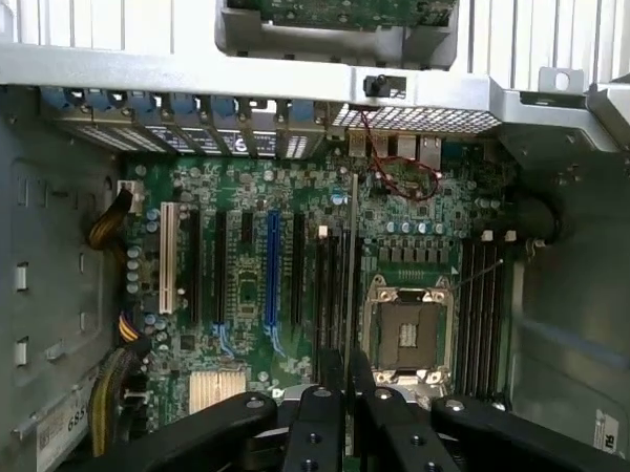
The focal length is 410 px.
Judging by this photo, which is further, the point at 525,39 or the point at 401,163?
the point at 525,39

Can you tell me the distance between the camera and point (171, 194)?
0.328 m

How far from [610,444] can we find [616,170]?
0.557 ft

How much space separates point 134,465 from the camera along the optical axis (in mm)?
76

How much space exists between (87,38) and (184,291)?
221 mm

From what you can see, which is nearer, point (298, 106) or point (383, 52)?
point (298, 106)

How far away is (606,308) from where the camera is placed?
0.264 metres

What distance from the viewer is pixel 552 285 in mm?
317

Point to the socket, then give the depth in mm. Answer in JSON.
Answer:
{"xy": [406, 334], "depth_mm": 349}

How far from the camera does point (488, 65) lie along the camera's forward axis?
0.372 meters

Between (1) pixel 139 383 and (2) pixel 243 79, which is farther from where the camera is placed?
(1) pixel 139 383

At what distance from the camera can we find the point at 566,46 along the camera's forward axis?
38.1 centimetres

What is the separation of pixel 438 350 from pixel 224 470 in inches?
11.46

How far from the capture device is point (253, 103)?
8.52 inches

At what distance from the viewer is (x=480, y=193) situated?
0.353 meters

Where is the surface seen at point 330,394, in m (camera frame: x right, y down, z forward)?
(0.004, 0.043, 0.110)

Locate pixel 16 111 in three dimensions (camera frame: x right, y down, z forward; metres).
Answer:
(-0.144, -0.060, 0.196)

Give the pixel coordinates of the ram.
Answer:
(350, 302)

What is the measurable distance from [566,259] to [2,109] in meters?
0.356
